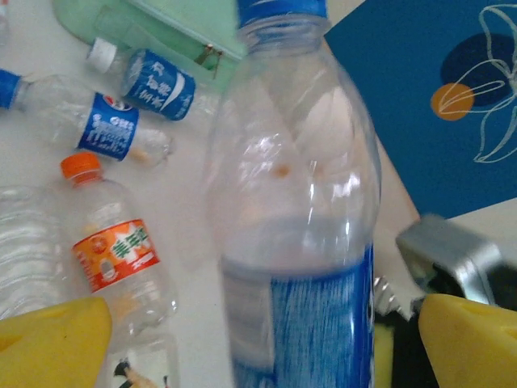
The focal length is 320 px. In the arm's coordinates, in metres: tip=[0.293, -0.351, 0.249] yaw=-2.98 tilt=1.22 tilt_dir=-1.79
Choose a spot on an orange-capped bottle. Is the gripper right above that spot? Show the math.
Orange-capped bottle: at (122, 251)
Going straight down, the gripper lands at: (40, 373)
Offset right in the picture ~ 0.014 m
Offset up in the picture ~ 0.081 m
Picture right, in the arm's axes = (cos(yaw), sin(yaw)) = (cos(-2.98), sin(-2.98)) = (-0.987, -0.161)
Picture up, in the arm's axes = (-sin(yaw), cos(yaw)) = (0.161, -0.987)
Move = offset right * picture right + offset up * picture up = 0.014 * (-0.987, -0.161) + 0.081 * (0.161, -0.987) = (-0.001, -0.082) m
Goal = tip + move = (0.293, -0.351) + (-0.001, -0.082) = (0.292, -0.433) m
Distance to move = sqrt((-0.001)**2 + (-0.082)**2) = 0.082 m
Lined up (within 0.02 m)? 0.082 >= 0.02, so no
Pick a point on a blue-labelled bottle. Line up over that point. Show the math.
Blue-labelled bottle: at (98, 121)
Going straight down, the gripper lands at: (40, 373)
Offset right in the picture ~ -0.037 m (as if seen from straight overhead; perspective puts the point's pixel right of the landing spot)
Offset up in the picture ~ 0.189 m
Picture right, in the arm's axes = (cos(yaw), sin(yaw)) = (cos(-2.98), sin(-2.98)) = (-0.987, -0.161)
Picture up, in the arm's axes = (-sin(yaw), cos(yaw)) = (0.161, -0.987)
Move = offset right * picture right + offset up * picture up = -0.037 * (-0.987, -0.161) + 0.189 * (0.161, -0.987) = (0.067, -0.181) m
Goal = tip + move = (0.293, -0.351) + (0.067, -0.181) = (0.360, -0.532) m
Distance to move = sqrt(0.067**2 + (-0.181)**2) = 0.193 m
Lined up to begin with (within 0.02 m)? 0.193 >= 0.02, so no
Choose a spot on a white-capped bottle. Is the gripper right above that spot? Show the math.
White-capped bottle: at (154, 81)
Going straight down, the gripper lands at: (40, 373)
Offset right in the picture ~ -0.002 m
Offset up in the picture ~ 0.278 m
Picture right, in the arm's axes = (cos(yaw), sin(yaw)) = (cos(-2.98), sin(-2.98)) = (-0.987, -0.161)
Picture up, in the arm's axes = (-sin(yaw), cos(yaw)) = (0.161, -0.987)
Move = offset right * picture right + offset up * picture up = -0.002 * (-0.987, -0.161) + 0.278 * (0.161, -0.987) = (0.047, -0.274) m
Goal = tip + move = (0.293, -0.351) + (0.047, -0.274) = (0.340, -0.625) m
Distance to move = sqrt(0.047**2 + (-0.274)**2) = 0.278 m
Lined up (within 0.02 m)? 0.278 >= 0.02, so no
